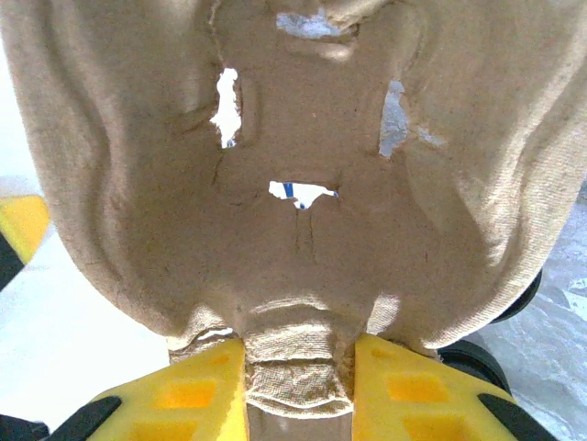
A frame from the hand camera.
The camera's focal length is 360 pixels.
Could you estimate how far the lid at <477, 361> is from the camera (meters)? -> 0.314 m
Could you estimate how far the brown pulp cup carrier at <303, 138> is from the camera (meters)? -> 0.109 m
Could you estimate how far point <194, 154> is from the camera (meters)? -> 0.092 m
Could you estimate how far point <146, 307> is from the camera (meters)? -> 0.082 m
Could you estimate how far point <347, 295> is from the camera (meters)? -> 0.089 m
